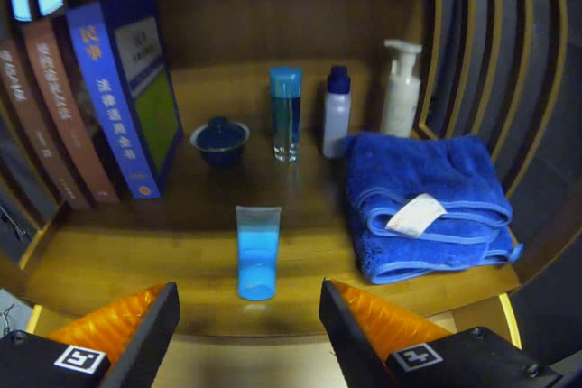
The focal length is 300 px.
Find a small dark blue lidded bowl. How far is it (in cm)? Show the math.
Pixel: (219, 141)
Edge pixels: (194, 131), (242, 151)
Apparent span = √((242 - 194)² + (151 - 131)²) = 52 px
Physical span ≈ 6.5 cm
Depth = focal length · physical span / apparent span = 300 · 6.5 / 52 = 37.5 cm
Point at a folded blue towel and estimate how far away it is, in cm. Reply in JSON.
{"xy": [425, 207], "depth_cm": 20.0}
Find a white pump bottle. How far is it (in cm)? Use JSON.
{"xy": [402, 90], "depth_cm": 30.7}
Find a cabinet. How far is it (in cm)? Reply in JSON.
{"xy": [244, 386], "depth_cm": 16.3}
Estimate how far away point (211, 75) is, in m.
0.390
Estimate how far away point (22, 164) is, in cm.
25.0
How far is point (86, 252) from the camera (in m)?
0.276
